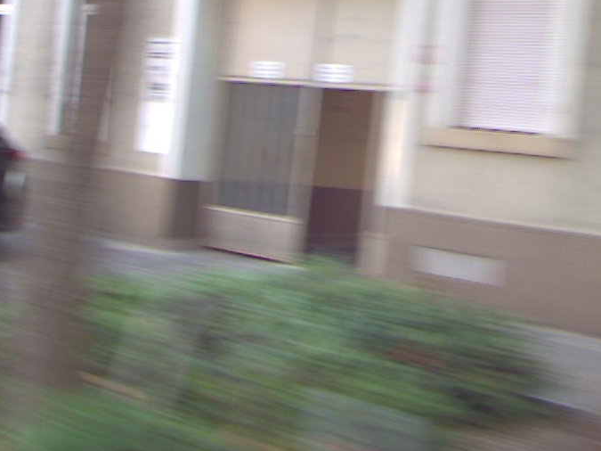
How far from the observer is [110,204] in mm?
3211

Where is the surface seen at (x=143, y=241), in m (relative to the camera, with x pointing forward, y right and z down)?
(11.29, -1.94, 0.17)

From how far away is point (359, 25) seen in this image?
33.4 ft

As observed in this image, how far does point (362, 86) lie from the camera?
10.1m

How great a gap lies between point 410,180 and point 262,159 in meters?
3.87

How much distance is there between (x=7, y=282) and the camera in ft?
27.9

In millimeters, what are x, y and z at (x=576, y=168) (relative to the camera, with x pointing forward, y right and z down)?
(7907, 2559, -503)

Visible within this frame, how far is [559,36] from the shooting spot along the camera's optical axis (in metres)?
8.16

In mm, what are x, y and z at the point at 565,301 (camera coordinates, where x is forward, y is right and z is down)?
(7927, 2445, 674)

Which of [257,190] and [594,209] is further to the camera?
[257,190]

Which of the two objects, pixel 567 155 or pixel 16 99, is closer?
pixel 567 155

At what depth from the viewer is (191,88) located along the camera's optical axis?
11100 mm

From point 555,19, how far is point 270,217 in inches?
169

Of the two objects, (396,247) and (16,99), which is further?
(16,99)

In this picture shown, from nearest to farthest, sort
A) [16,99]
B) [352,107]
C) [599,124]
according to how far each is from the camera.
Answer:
[599,124], [16,99], [352,107]

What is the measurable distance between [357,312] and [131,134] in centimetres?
216

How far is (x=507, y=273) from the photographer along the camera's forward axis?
27.1 ft

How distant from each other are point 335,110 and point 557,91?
230 inches

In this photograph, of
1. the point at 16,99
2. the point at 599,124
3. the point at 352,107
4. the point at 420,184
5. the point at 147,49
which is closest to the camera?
the point at 147,49

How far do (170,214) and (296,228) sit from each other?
1.63 metres

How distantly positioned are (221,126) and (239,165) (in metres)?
0.59

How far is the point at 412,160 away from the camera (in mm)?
8972

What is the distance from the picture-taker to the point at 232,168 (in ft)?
39.4
